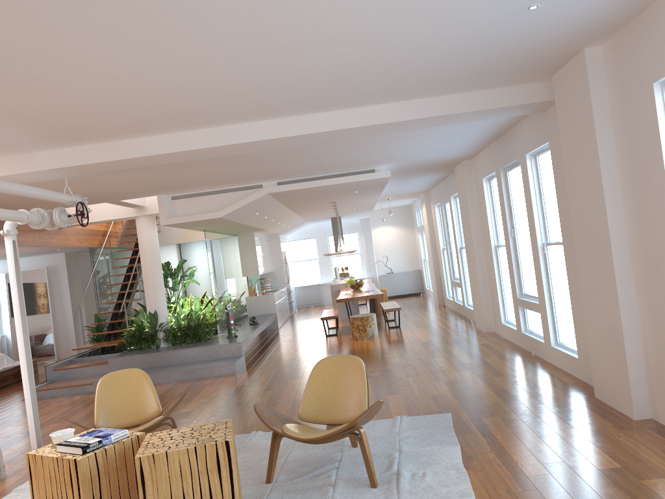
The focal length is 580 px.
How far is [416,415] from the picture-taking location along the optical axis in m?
5.12

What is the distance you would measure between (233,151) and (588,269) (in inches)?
132

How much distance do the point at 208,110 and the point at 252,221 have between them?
5.99m

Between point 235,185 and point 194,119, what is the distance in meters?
3.58

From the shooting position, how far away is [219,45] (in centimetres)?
334

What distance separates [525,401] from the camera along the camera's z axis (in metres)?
5.10

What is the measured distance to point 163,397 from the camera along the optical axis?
7.32 metres

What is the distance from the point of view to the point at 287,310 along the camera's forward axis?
15250mm

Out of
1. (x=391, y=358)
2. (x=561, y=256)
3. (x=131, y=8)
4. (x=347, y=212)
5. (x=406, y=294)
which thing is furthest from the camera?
(x=406, y=294)

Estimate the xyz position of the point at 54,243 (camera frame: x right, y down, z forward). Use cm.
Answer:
(-462, -10, 958)

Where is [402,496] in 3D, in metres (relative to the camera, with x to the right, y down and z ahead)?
(0.42, 1.48, 3.47)

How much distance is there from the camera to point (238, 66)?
3.72 metres

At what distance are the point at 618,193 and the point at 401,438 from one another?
249 centimetres

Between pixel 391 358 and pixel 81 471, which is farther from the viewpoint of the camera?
pixel 391 358

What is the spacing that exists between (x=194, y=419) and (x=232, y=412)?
40 cm

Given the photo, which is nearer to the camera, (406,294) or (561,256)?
(561,256)

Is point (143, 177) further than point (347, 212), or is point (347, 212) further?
point (347, 212)

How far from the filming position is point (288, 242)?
17.7 m

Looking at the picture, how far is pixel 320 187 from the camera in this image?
850cm

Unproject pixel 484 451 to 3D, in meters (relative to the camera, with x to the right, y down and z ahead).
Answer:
(1.07, 1.42, 4.06)

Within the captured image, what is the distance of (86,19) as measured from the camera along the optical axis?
110 inches

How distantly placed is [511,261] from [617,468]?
13.7ft

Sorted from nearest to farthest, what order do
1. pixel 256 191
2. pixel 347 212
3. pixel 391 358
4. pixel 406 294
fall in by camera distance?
pixel 391 358, pixel 256 191, pixel 347 212, pixel 406 294
